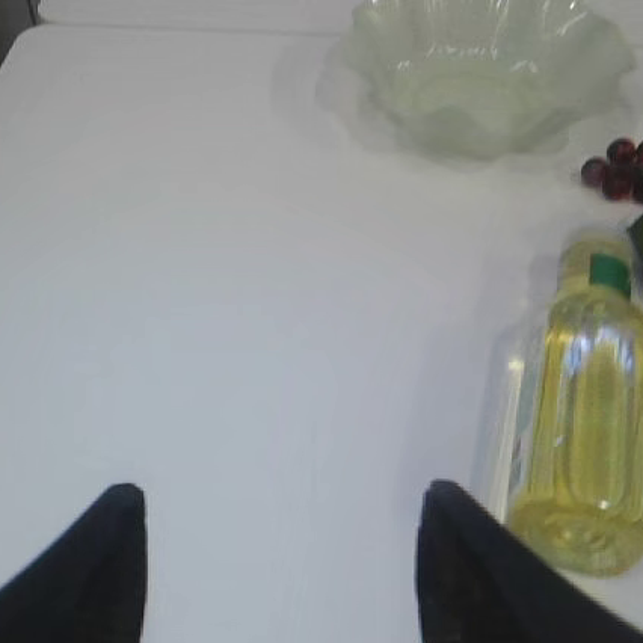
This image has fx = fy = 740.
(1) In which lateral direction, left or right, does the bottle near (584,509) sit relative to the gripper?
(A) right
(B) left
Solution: A
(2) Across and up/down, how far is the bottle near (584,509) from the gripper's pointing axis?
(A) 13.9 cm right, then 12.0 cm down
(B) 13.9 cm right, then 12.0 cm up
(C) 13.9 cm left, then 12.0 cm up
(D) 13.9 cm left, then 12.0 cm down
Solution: A
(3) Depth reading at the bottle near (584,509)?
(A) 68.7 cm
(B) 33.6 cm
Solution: B
